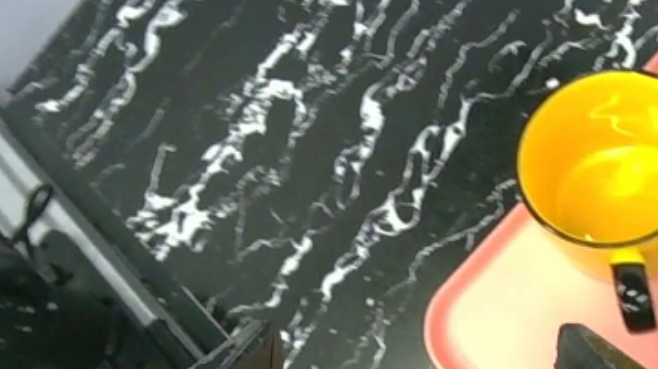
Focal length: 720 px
- Which of the gripper's sides, right or left, faces the yellow mug from the wrist camera's view?
- right
- If I rotate the picture 90 degrees clockwise, is the gripper below or above the yellow mug?
- above
